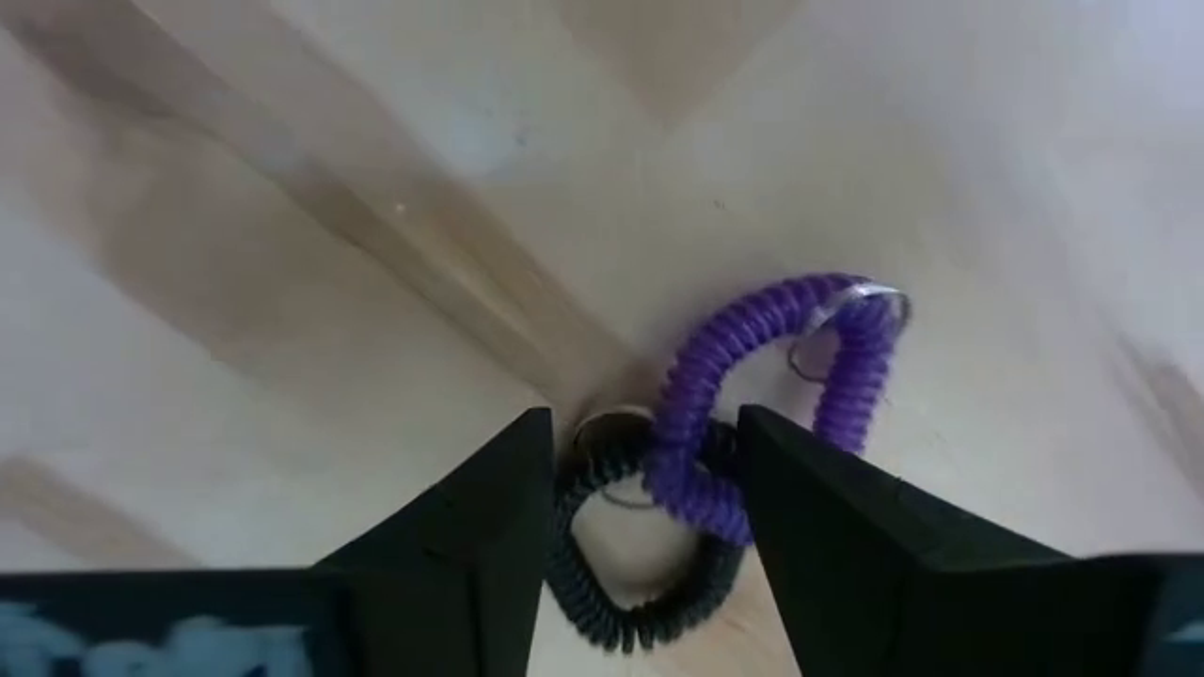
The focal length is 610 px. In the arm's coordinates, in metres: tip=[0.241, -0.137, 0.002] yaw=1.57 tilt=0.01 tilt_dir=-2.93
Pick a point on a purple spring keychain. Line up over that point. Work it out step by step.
Purple spring keychain: at (776, 358)
Where the gripper would land: (654, 419)
Error right in the picture ≈ 0.024 m
Error up in the picture ≈ 0.009 m
Picture right, in the arm's axes = (cos(yaw), sin(yaw)) = (cos(1.57), sin(1.57)) = (0.001, 1.000)
Picture up, in the arm's axes = (-sin(yaw), cos(yaw)) = (-1.000, 0.001)
Move = error right × picture right + error up × picture up = 0.024 × (0.001, 1.000) + 0.009 × (-1.000, 0.001) = (-0.009, 0.024) m
New position = tip + move = (0.241, -0.137) + (-0.009, 0.024) = (0.232, -0.113) m
Length of the move = √((-0.009)² + 0.024²) = 0.026 m
Lined up before moving (within 0.02 m)? 0.026 ≥ 0.02, so no
